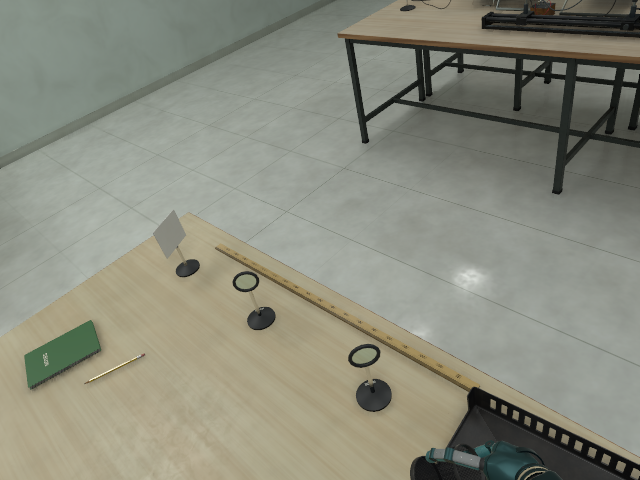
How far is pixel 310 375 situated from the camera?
4.009 ft

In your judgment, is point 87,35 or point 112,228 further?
point 87,35

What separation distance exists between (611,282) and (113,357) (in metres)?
2.188

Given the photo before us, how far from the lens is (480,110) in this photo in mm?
3867

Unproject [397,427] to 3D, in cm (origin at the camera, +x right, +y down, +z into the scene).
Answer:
(17.0, 41.2, 107.0)

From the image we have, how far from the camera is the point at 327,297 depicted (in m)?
1.419

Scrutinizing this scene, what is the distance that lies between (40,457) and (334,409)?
29.14 inches

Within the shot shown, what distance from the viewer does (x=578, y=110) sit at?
11.692 ft

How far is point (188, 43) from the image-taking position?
601.2cm

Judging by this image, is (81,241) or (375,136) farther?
(375,136)

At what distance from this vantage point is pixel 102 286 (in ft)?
5.521

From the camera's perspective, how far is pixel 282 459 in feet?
3.503

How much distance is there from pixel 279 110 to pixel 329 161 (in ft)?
4.040

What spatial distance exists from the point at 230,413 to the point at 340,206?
2196 millimetres

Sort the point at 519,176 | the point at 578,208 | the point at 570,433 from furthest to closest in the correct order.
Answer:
1. the point at 519,176
2. the point at 578,208
3. the point at 570,433

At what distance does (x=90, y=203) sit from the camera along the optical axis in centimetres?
401.9

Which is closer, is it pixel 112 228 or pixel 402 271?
pixel 402 271

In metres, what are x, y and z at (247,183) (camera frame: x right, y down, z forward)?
(-0.558, -0.435, 3.741)

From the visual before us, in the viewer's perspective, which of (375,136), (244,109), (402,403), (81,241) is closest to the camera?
(402,403)

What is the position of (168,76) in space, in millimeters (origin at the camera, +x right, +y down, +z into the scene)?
(-1856, -2003, 5959)

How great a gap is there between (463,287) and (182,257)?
1.482 meters

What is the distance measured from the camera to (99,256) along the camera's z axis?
338.9 centimetres

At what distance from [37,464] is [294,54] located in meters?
5.471
